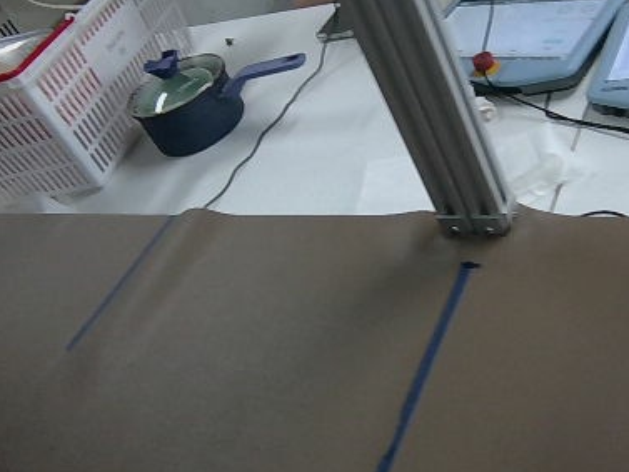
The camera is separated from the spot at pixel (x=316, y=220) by 79 centimeters.
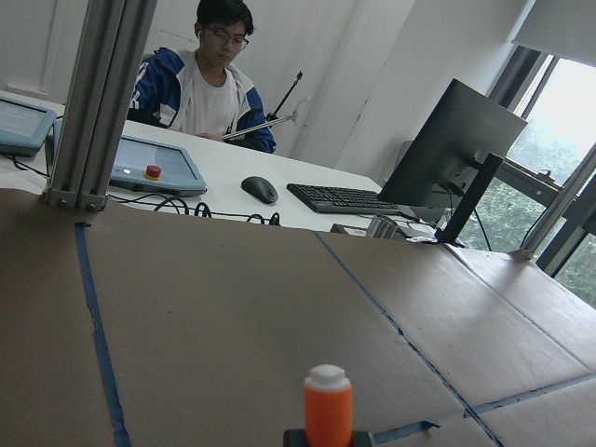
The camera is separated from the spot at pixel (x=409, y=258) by 89 centimeters.
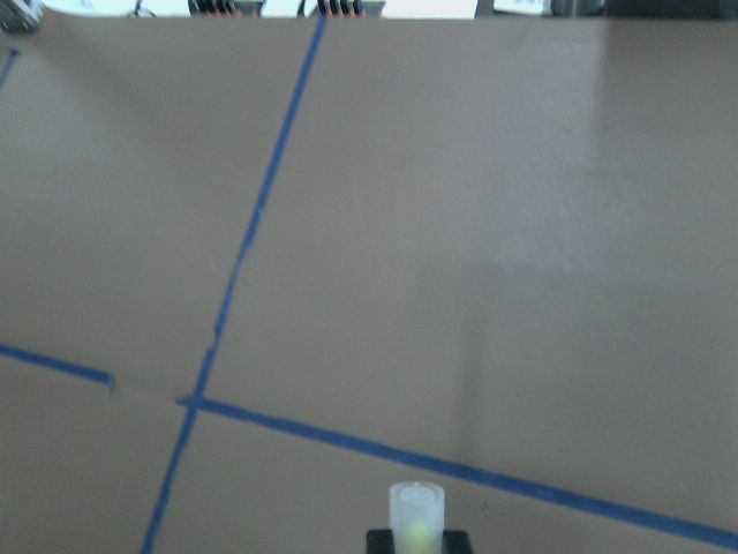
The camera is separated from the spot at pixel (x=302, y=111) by 52 centimeters.
